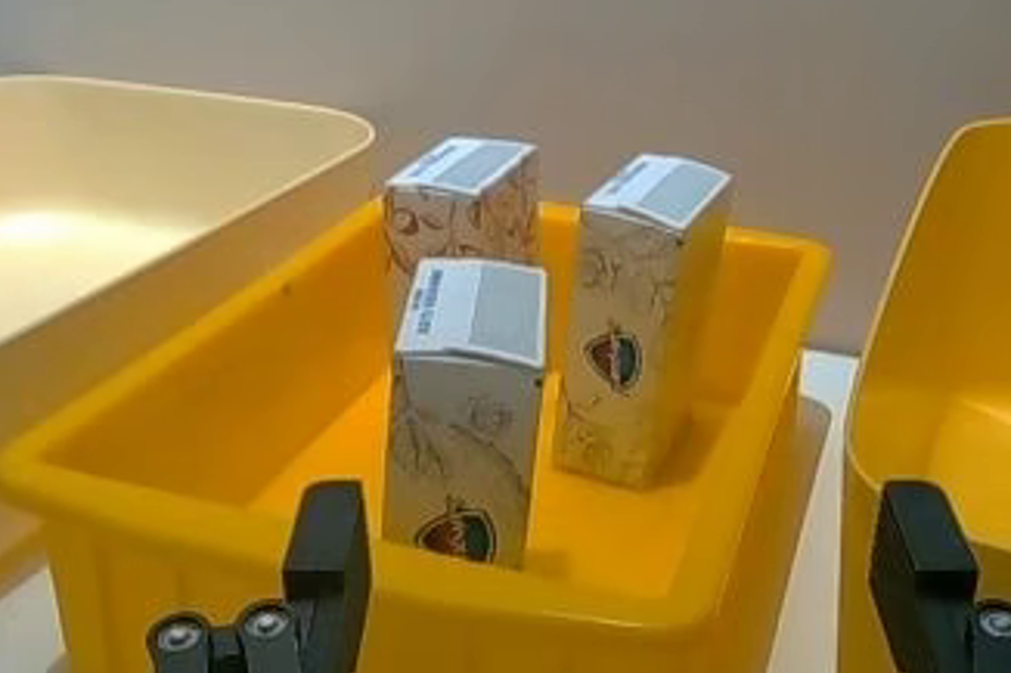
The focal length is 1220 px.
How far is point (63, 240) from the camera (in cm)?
62.4
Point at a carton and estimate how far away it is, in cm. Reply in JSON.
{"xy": [649, 227], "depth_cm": 37.7}
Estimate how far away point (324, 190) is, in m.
0.500
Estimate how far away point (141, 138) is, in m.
0.621
